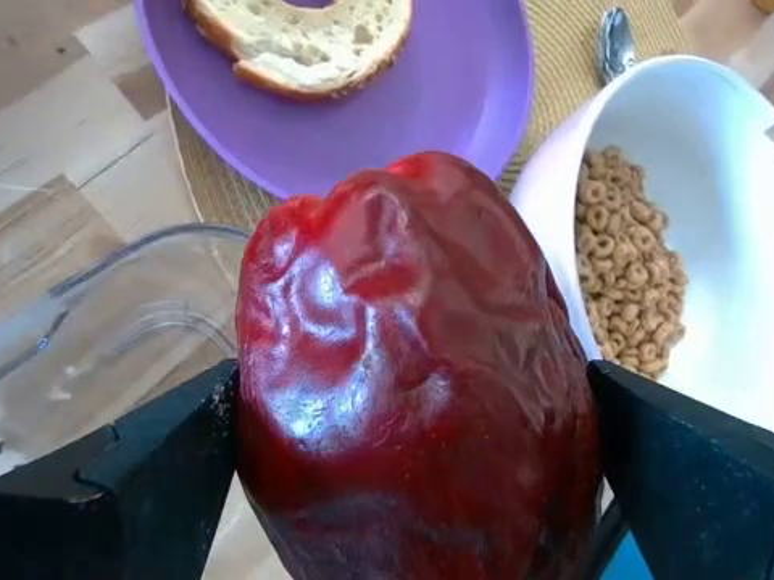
- How far should you strafe to line up with the bagel? No need to be exact.
- Left by 0.04 metres.
- How far in the gripper's pointing direction does the bagel lie beyond the fingertips? No need to be exact.
- 0.15 metres.
